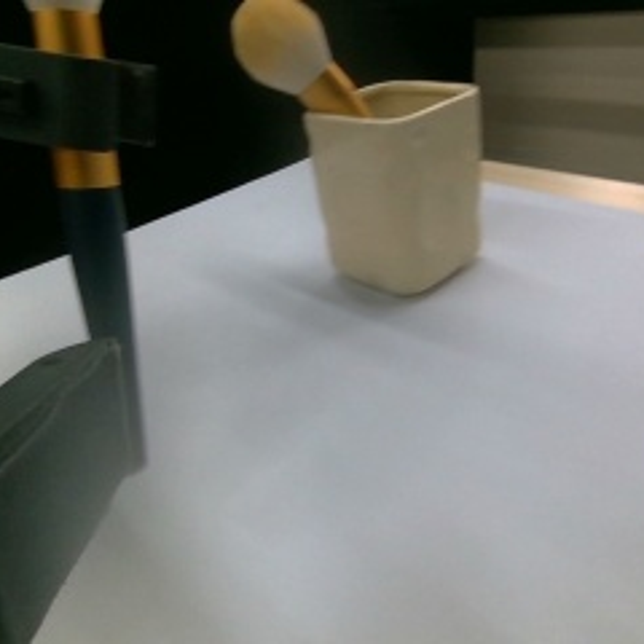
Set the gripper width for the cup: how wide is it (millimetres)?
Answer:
The real-world width of the cup is close to 95mm.
